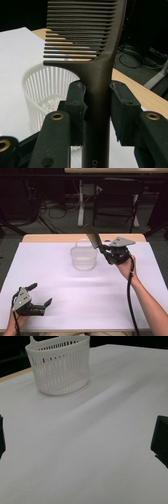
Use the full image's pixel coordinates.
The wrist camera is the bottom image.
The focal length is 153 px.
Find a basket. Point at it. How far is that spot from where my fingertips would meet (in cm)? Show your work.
Where the fingertips would meet: at (80, 422), depth ≈ 11.2 cm
Basket: at (59, 367), depth ≈ 28.9 cm
Ahead = object depth - fingertip depth = 28.9 - 11.2 = 17.7 cm
Right of the fingertips ≈ -2.5 cm
Down from the fingertips ≈ -10.2 cm
Straight-line distance = sqrt(ahead^2 + right^2 + down^2) = sqrt(17.7^2 + (-2.5)^2 + (-10.2)^2) = 20.6 cm
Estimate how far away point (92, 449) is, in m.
0.201
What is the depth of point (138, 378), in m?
0.367
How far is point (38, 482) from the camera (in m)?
0.168
